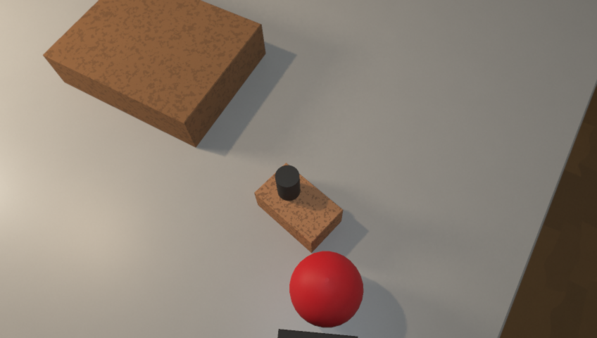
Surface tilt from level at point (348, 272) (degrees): 38
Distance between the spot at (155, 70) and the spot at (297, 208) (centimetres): 19
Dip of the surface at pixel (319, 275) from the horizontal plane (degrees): 12
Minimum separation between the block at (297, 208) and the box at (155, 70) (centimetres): 9
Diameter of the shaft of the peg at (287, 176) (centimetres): 2
